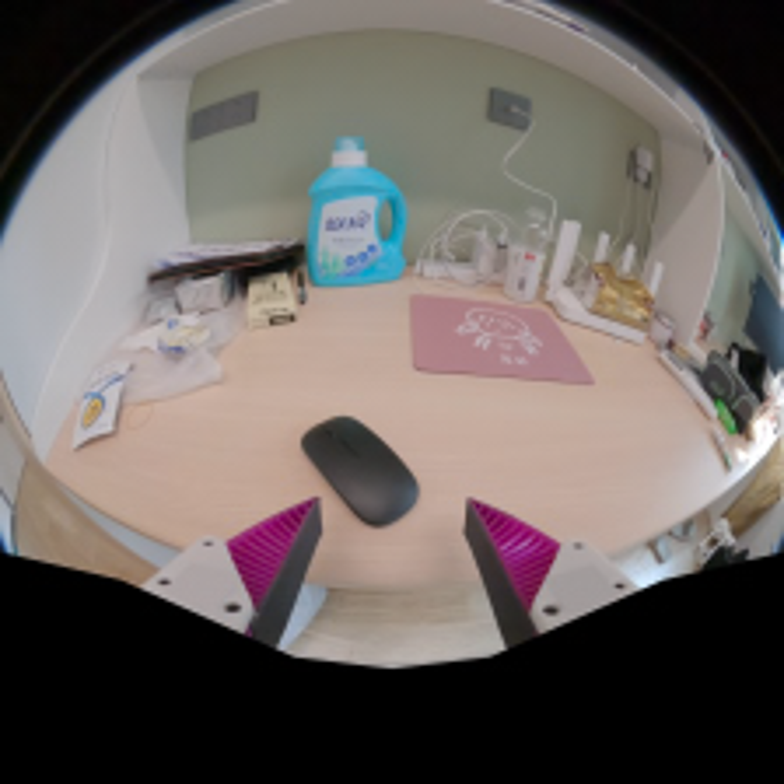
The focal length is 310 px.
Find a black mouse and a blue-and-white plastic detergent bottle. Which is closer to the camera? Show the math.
Black mouse: at (379, 488), depth ≈ 21.9 cm
Blue-and-white plastic detergent bottle: at (348, 246), depth ≈ 47.4 cm
Depths: 21.9 < 47.4
Closer: black mouse
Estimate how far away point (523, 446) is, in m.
0.279
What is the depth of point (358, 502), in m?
0.213
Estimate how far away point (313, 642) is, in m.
0.658
